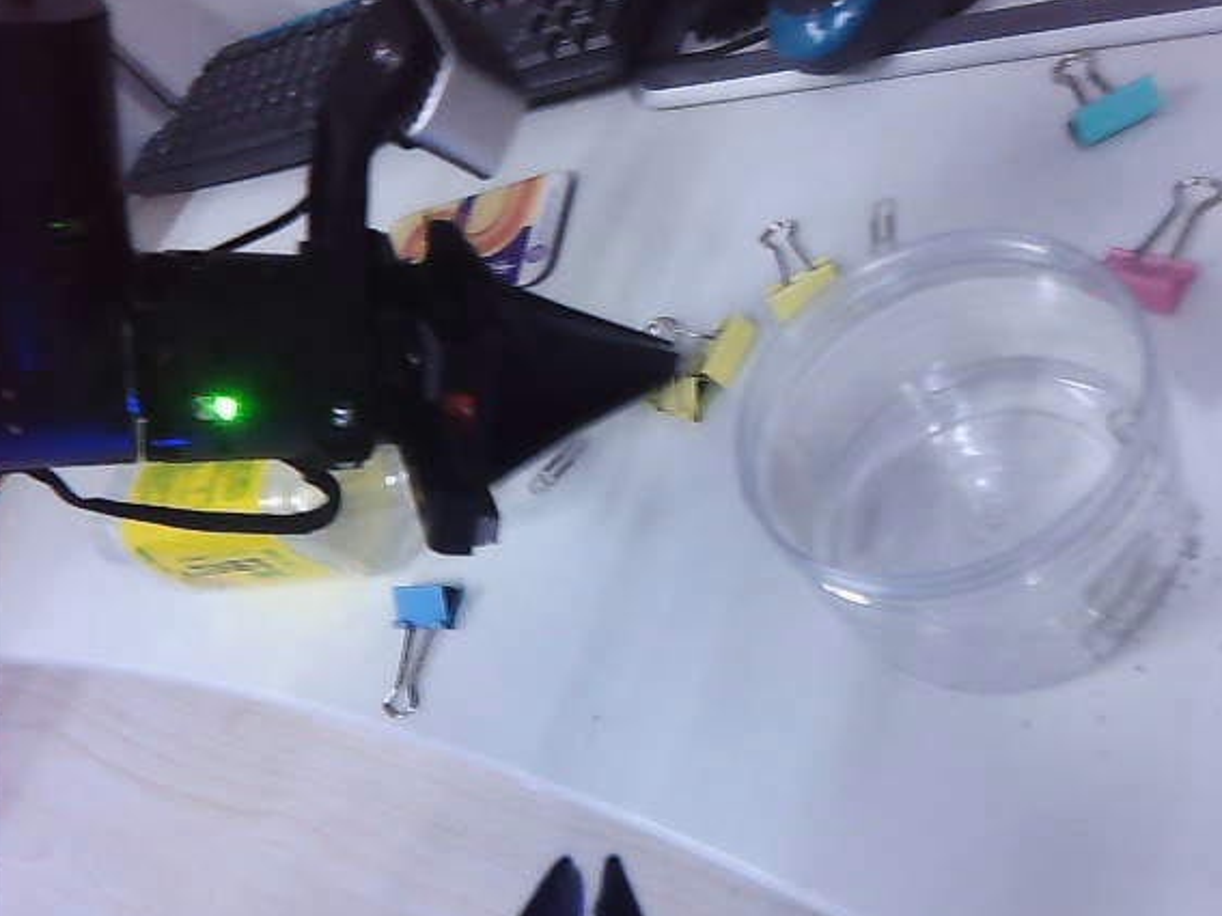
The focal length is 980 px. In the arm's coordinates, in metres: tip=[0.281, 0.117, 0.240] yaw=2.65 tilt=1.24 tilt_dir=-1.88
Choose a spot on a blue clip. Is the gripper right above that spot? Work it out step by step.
Blue clip: pixel (1121, 104)
Where the gripper would land: below the image
Gap right in the image ~ 0.089 m
Gap up in the image ~ 0.260 m
Image right, in the arm's axes = (cos(yaw), sin(yaw)) = (cos(2.65), sin(2.65)) = (-0.882, 0.472)
Image up, in the arm's axes = (-sin(yaw), cos(yaw)) = (-0.472, -0.882)
Move = gap right * image right + gap up * image up = 0.089 * (-0.882, 0.472) + 0.260 * (-0.472, -0.882) = (-0.201, -0.187) m
New position = tip + move = (0.281, 0.117) + (-0.201, -0.187) = (0.080, -0.070) m
Length of the move = sqrt((-0.201)**2 + (-0.187)**2) = 0.275 m
Lined up (within 0.02 m)? 0.275 >= 0.02, so no
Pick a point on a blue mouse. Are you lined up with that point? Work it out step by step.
Blue mouse: pixel (830, 22)
Where the gripper would land: below the image
Gap right in the image ~ 0.007 m
Gap up in the image ~ 0.334 m
Image right, in the arm's axes = (cos(yaw), sin(yaw)) = (cos(2.65), sin(2.65)) = (-0.882, 0.472)
Image up, in the arm's axes = (-sin(yaw), cos(yaw)) = (-0.472, -0.882)
Move = gap right * image right + gap up * image up = 0.007 * (-0.882, 0.472) + 0.334 * (-0.472, -0.882) = (-0.164, -0.291) m
New position = tip + move = (0.281, 0.117) + (-0.164, -0.291) = (0.117, -0.174) m
Length of the move = sqrt((-0.164)**2 + (-0.291)**2) = 0.334 m
Lined up (within 0.02 m)? 0.334 >= 0.02, so no
